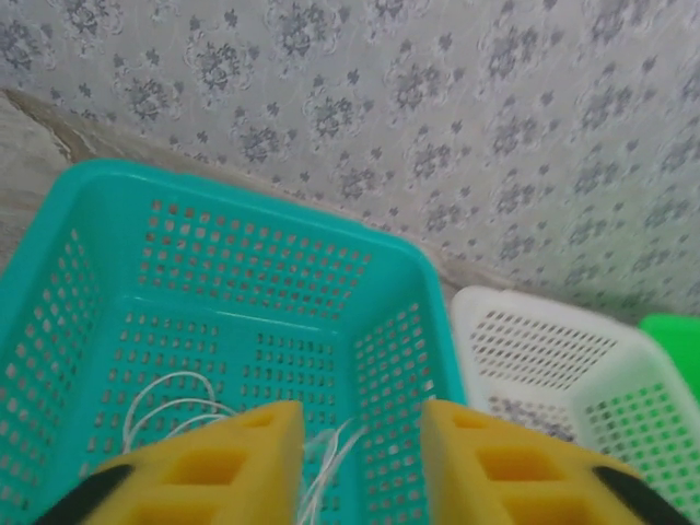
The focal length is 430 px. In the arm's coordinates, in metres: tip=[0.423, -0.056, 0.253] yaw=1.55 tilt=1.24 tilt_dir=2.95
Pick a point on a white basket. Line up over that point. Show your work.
White basket: at (558, 369)
Spot straight below the gripper: below the picture
Gap right in the picture ≈ 0.312 m
Gap up in the picture ≈ 0.183 m
Picture right, in the arm's axes = (cos(yaw), sin(yaw)) = (cos(1.55), sin(1.55)) = (0.021, 1.000)
Picture up, in the arm's axes = (-sin(yaw), cos(yaw)) = (-1.000, 0.021)
Move = gap right × picture right + gap up × picture up = 0.312 × (0.021, 1.000) + 0.183 × (-1.000, 0.021) = (-0.176, 0.316) m
New position = tip + move = (0.423, -0.056) + (-0.176, 0.316) = (0.247, 0.260) m
Length of the move = √((-0.176)² + 0.316²) = 0.362 m
Lined up to begin with (within 0.02 m)? 0.362 ≥ 0.02, so no
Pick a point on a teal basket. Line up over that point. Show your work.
Teal basket: at (147, 272)
Spot straight below the gripper: below the picture
Gap right in the picture ≈ -0.080 m
Gap up in the picture ≈ 0.173 m
Picture right, in the arm's axes = (cos(yaw), sin(yaw)) = (cos(1.55), sin(1.55)) = (0.021, 1.000)
Picture up, in the arm's axes = (-sin(yaw), cos(yaw)) = (-1.000, 0.021)
Move = gap right × picture right + gap up × picture up = -0.080 × (0.021, 1.000) + 0.173 × (-1.000, 0.021) = (-0.175, -0.076) m
New position = tip + move = (0.423, -0.056) + (-0.175, -0.076) = (0.248, -0.132) m
Length of the move = √((-0.175)² + (-0.076)²) = 0.191 m
Lined up to begin with (within 0.02 m)? 0.191 ≥ 0.02, so no
